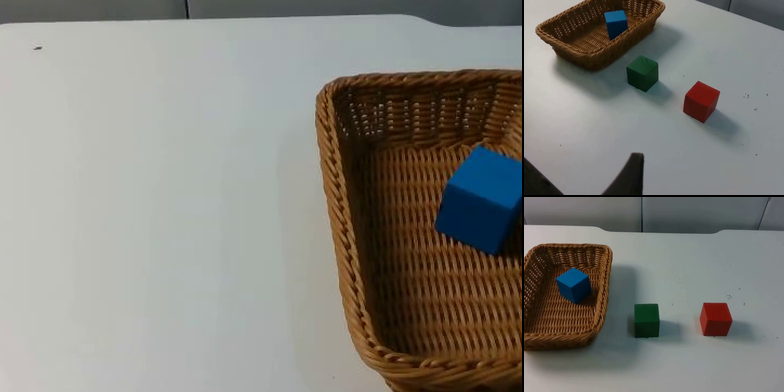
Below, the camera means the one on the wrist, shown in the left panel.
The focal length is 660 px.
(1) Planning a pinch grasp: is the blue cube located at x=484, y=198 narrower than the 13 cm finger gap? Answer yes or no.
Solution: Yes.
